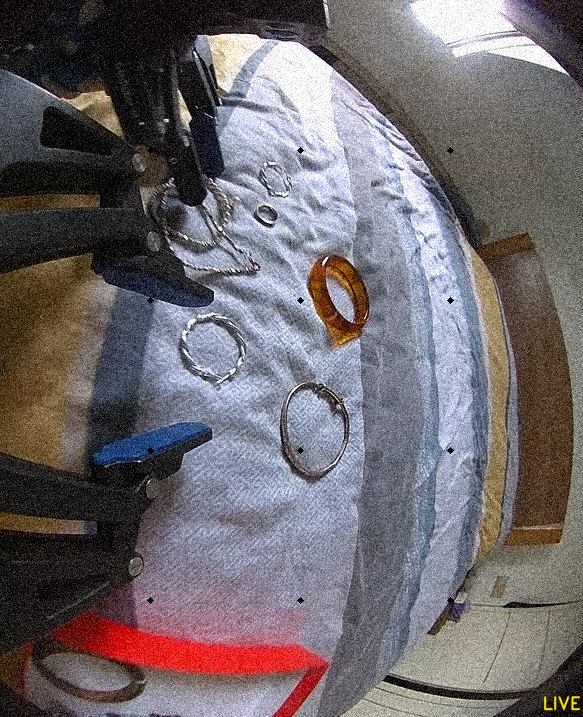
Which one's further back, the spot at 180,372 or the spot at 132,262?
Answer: spot at 180,372
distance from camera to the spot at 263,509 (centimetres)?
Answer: 15.4
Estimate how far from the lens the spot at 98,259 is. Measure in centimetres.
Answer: 6.1
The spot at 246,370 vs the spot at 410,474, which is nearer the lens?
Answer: spot at 246,370
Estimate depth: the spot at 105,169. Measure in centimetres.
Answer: 4.9
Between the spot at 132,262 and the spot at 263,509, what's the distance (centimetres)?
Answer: 15.0
